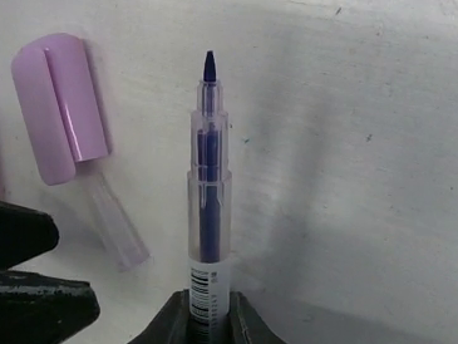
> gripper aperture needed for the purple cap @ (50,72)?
2.3 centimeters
